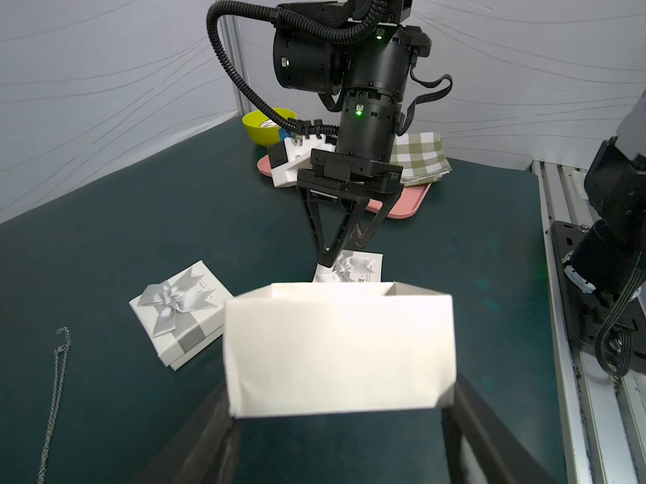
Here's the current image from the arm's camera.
pixel x=550, y=114 distance to camera:
467 mm
camera range to pixel x=69, y=100:
471 mm
closest to lens, pixel x=233, y=358 or pixel x=466, y=280:
pixel x=233, y=358
closest between pixel x=262, y=342 and pixel x=272, y=247:
pixel x=262, y=342
estimated depth of pixel x=226, y=427:
82 mm
estimated 3D distance, pixel x=226, y=427 to pixel x=550, y=114:
645 mm
